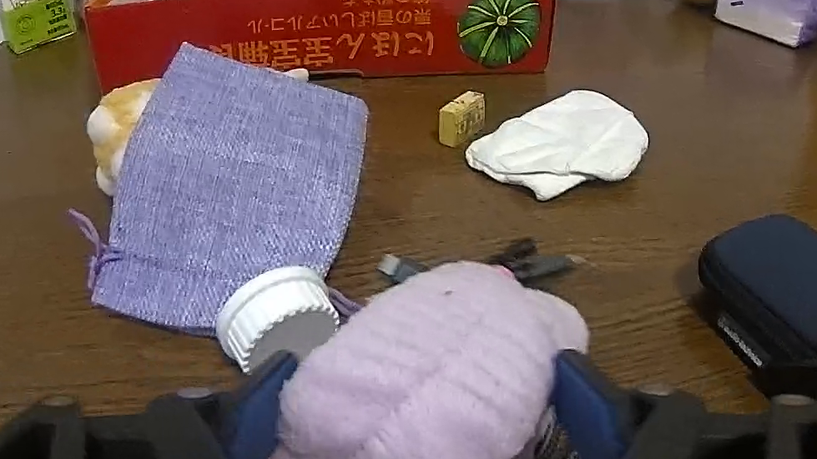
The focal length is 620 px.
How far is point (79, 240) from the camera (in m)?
0.270
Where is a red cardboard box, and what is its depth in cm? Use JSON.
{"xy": [419, 2], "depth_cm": 39.2}
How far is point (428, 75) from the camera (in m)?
0.426
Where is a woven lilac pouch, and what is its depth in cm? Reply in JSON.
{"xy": [243, 163], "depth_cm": 24.2}
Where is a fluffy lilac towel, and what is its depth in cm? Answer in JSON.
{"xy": [410, 420], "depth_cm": 11.2}
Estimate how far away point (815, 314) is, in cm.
18.9
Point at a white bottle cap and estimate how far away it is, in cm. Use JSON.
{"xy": [279, 310], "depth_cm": 18.4}
